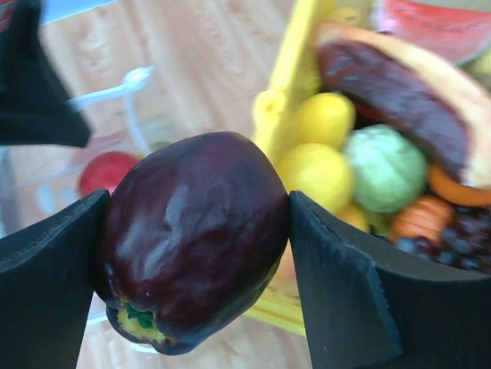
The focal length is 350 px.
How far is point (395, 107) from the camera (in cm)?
36.7
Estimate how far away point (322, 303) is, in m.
0.100
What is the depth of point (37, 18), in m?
0.190
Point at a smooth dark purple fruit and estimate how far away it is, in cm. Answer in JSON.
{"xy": [189, 255], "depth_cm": 11.0}
